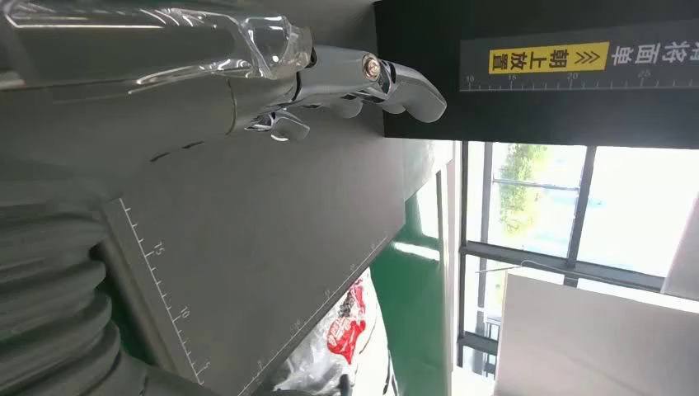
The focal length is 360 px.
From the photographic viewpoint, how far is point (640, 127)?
0.867ft

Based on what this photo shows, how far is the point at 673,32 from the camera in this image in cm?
24.1

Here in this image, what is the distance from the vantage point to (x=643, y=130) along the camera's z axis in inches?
10.40

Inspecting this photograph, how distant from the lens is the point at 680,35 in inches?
9.46

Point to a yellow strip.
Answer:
[547,58]

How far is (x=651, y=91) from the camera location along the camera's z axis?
25.6cm
